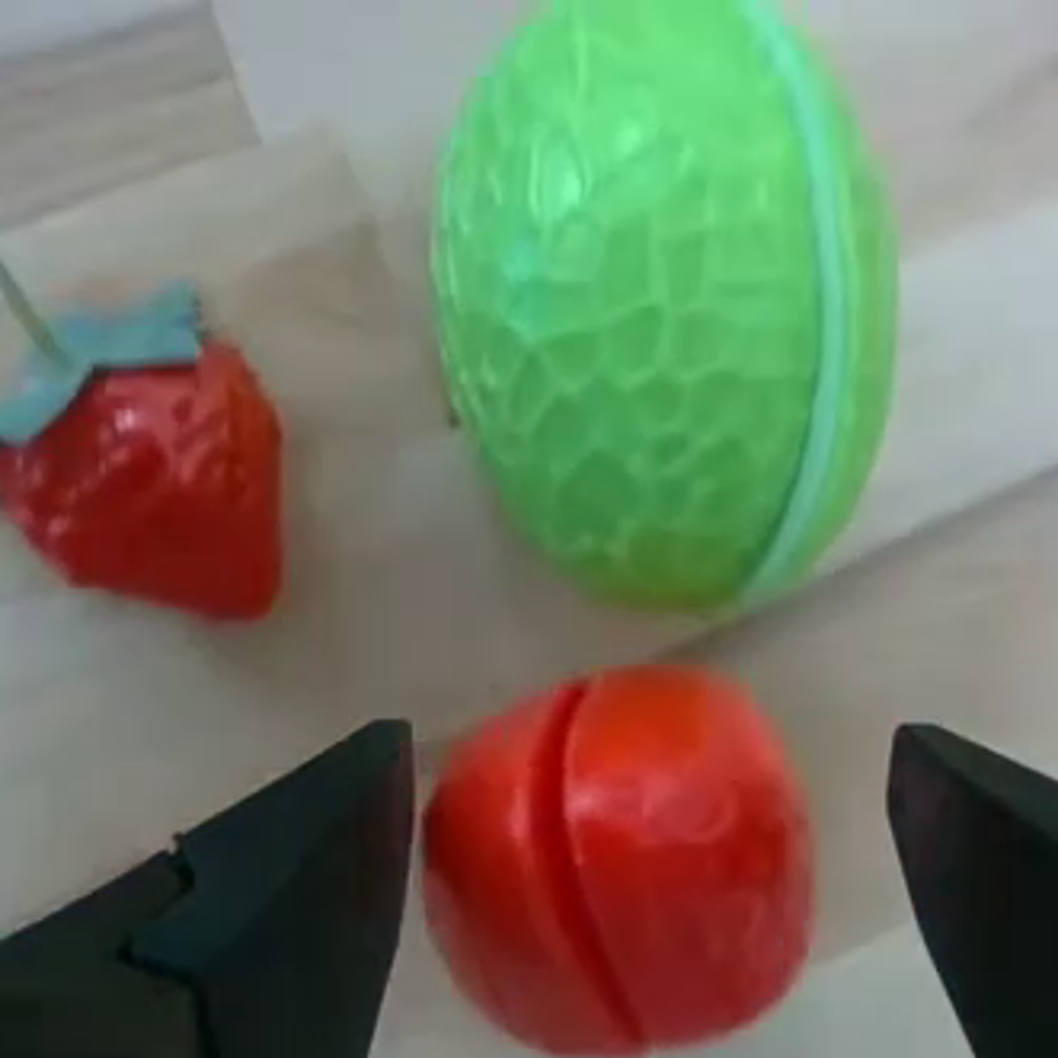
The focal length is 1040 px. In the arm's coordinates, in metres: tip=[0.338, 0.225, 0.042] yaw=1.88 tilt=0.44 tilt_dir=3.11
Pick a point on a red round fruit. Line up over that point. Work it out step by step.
Red round fruit: at (618, 861)
Spot straight below the gripper: (657, 765)
Offset right in the picture ~ -0.006 m
Offset up in the picture ~ -0.009 m
Picture right, in the arm's axes = (cos(yaw), sin(yaw)) = (cos(1.88), sin(1.88)) = (-0.304, 0.953)
Picture up, in the arm's axes = (-sin(yaw), cos(yaw)) = (-0.953, -0.304)
Move = offset right * picture right + offset up * picture up = -0.006 * (-0.304, 0.953) + (-0.009) * (-0.953, -0.304) = (0.010, -0.003) m
New position = tip + move = (0.338, 0.225) + (0.010, -0.003) = (0.348, 0.222) m
Length of the move = sqrt(0.010**2 + (-0.003)**2) = 0.010 m
Lined up before the move (within 0.02 m)? 0.010 < 0.02, so yes
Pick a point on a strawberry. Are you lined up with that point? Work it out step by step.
Strawberry: at (132, 474)
Spot straight below the gripper: (657, 765)
Offset right in the picture ~ -0.054 m
Offset up in the picture ~ 0.030 m
Picture right, in the arm's axes = (cos(yaw), sin(yaw)) = (cos(1.88), sin(1.88)) = (-0.304, 0.953)
Picture up, in the arm's axes = (-sin(yaw), cos(yaw)) = (-0.953, -0.304)
Move = offset right * picture right + offset up * picture up = -0.054 * (-0.304, 0.953) + 0.030 * (-0.953, -0.304) = (-0.012, -0.061) m
New position = tip + move = (0.338, 0.225) + (-0.012, -0.061) = (0.326, 0.164) m
Length of the move = sqrt((-0.012)**2 + (-0.061)**2) = 0.062 m
Lined up (within 0.02 m)? 0.062 >= 0.02, so no
